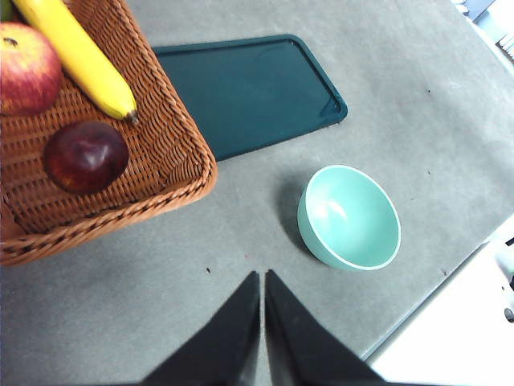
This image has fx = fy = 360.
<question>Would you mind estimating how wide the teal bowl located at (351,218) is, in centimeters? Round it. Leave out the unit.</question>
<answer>12</answer>
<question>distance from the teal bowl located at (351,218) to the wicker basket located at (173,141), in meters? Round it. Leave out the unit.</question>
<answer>0.23</answer>
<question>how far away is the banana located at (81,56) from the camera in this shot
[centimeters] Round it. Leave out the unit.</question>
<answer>34</answer>
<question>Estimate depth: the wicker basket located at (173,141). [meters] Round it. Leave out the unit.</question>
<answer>0.35</answer>
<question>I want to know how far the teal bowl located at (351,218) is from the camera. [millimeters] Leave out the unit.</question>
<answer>451</answer>
